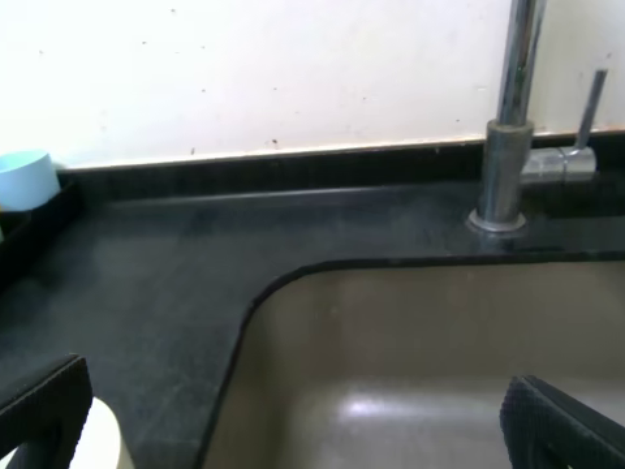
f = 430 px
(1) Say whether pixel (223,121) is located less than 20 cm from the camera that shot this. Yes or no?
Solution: no
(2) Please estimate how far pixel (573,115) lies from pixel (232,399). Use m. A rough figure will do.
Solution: roughly 0.44 m
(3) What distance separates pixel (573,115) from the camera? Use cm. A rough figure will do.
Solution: roughly 45 cm
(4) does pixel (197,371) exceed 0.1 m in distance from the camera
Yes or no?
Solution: yes
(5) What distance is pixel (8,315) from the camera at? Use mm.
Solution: roughly 350 mm
